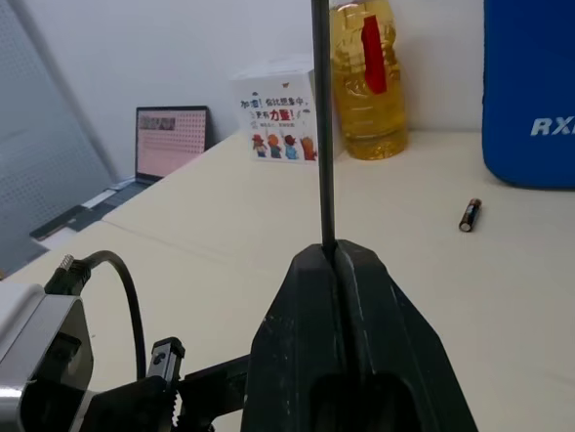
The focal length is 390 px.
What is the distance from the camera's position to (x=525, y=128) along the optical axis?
1.308 ft

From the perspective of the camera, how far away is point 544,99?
0.377m

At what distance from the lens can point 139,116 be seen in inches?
42.51

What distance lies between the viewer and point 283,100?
22.81 inches

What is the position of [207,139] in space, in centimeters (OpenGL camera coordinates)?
(-19.2, 18.4, -91.9)

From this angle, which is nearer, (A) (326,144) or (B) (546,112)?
(A) (326,144)

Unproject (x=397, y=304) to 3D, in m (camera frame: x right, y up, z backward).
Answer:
(0.020, -0.016, -0.069)

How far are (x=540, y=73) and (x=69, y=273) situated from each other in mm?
430

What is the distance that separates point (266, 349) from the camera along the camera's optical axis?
0.208 feet

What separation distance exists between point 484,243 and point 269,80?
0.381 metres

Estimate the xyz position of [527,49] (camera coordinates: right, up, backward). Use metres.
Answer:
(0.232, 0.161, -0.364)

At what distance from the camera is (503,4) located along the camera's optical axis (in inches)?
14.09

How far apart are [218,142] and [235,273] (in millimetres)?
582

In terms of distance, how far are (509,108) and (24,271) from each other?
0.673 m

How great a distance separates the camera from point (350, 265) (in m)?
0.079

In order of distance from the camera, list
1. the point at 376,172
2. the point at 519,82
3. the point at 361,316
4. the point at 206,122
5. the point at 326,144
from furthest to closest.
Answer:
1. the point at 206,122
2. the point at 376,172
3. the point at 519,82
4. the point at 326,144
5. the point at 361,316

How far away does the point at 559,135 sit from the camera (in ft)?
1.266

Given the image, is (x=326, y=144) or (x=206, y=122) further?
(x=206, y=122)

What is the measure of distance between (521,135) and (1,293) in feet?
1.501

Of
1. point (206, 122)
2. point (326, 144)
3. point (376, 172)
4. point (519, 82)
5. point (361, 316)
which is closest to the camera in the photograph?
point (361, 316)

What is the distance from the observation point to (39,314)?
0.384 feet

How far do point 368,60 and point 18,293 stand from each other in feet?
1.615

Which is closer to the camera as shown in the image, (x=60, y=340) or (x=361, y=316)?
(x=361, y=316)
